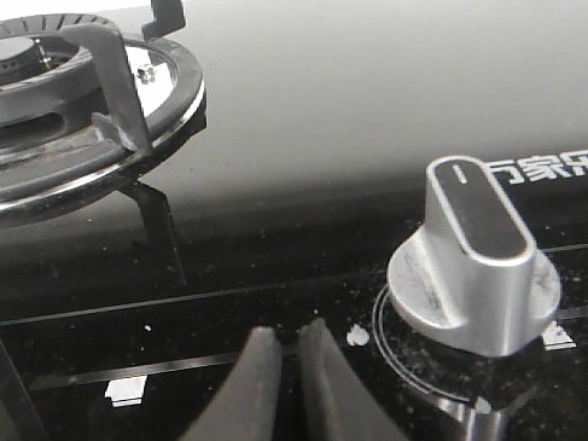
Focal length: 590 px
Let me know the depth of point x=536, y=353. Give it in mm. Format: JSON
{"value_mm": 155}
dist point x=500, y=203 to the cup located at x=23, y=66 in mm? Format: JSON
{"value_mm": null}
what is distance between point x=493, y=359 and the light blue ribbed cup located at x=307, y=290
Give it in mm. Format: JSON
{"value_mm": null}
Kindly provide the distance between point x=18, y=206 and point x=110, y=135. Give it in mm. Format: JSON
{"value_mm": 47}
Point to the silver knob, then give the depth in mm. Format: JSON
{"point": [476, 263], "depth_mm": 129}
